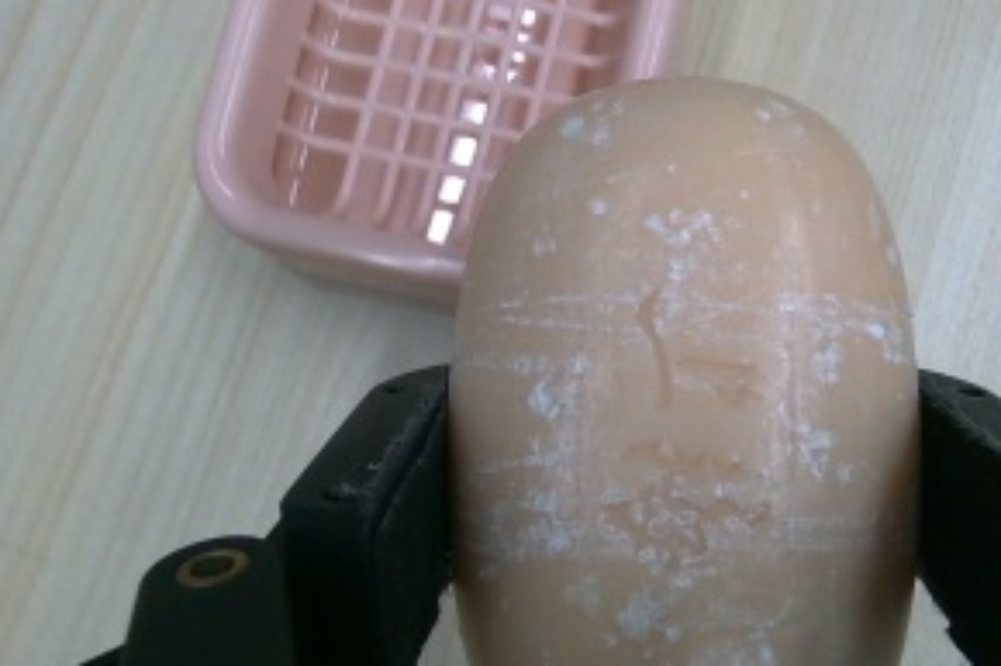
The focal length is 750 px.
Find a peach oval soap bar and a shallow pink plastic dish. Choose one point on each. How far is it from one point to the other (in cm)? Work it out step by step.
Peach oval soap bar: pixel (685, 374), depth ~ 7.4 cm
Shallow pink plastic dish: pixel (395, 60), depth ~ 16.2 cm
Offset across the image ~ 8.7 cm
Depth offset = 16.2 - 7.4 = 8.8 cm
Straight-line distance = sqrt(offset across the image**2 + depth offset**2) = sqrt(8.7**2 + 8.8**2) = 12.4 cm
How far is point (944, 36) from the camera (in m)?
0.17
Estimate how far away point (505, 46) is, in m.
0.16
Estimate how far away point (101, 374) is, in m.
0.17
